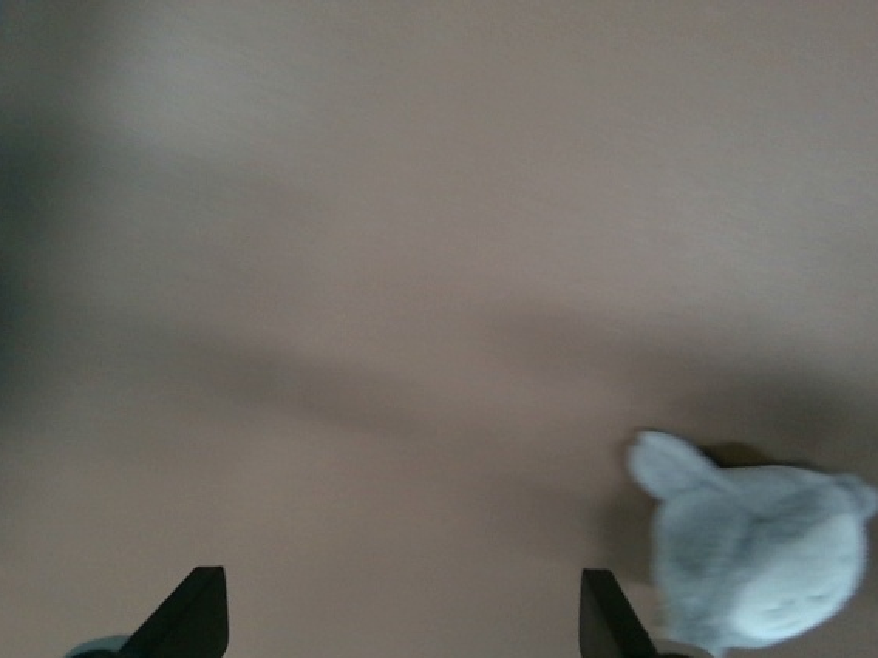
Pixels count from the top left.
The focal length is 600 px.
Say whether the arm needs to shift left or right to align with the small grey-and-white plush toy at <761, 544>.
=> Looks like right.
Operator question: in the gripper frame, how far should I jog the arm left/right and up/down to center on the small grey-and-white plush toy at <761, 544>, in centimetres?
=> It's 15.7 centimetres right and 2.4 centimetres down.
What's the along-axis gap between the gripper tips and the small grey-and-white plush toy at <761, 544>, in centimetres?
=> Roughly 10.7 centimetres.
